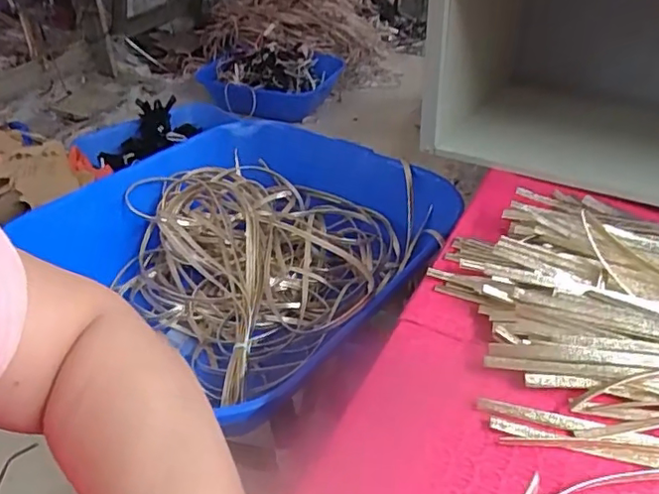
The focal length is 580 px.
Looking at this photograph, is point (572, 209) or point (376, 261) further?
point (376, 261)

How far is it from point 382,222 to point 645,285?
579mm

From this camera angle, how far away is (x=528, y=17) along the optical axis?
656 millimetres

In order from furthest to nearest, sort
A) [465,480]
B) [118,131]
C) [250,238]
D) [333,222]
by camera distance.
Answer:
1. [118,131]
2. [333,222]
3. [250,238]
4. [465,480]

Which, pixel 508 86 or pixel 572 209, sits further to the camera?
pixel 508 86

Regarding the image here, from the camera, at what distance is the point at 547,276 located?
0.46 metres

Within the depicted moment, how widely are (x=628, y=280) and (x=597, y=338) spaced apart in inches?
3.30

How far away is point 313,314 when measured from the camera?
0.90 meters

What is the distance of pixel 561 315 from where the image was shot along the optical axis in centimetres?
43.4

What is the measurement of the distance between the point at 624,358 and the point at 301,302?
564 mm

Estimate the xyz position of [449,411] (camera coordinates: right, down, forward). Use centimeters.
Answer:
(8.4, 11.5, 40.4)

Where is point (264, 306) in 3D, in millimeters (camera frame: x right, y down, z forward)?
(-103, 93, 911)

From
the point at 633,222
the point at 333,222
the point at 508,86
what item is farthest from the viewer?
the point at 333,222

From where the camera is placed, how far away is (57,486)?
4.043 feet

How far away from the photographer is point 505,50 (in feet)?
2.48

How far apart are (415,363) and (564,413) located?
0.11 metres

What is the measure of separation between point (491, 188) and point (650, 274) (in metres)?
0.22

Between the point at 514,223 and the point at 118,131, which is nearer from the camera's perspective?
the point at 514,223

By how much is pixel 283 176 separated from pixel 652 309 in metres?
0.80

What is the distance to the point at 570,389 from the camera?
40.6cm

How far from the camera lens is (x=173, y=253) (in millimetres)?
962

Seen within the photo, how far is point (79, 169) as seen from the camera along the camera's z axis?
2.01 m

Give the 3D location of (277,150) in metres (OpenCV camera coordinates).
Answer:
(-0.102, -0.190, 1.134)
